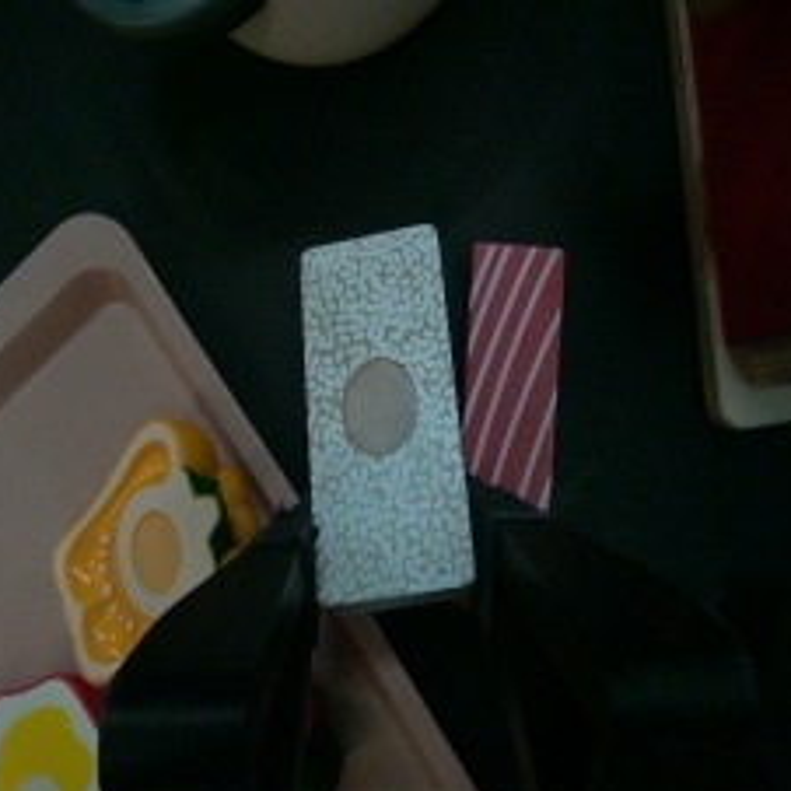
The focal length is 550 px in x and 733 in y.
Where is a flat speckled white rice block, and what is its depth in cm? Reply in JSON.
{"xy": [386, 414], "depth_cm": 12.7}
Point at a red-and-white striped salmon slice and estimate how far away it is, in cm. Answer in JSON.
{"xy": [516, 355], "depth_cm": 14.8}
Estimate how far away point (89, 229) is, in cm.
16.2
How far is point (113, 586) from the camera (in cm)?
14.9
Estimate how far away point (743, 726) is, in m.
0.07
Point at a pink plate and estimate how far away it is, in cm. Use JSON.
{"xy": [64, 369], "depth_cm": 17.3}
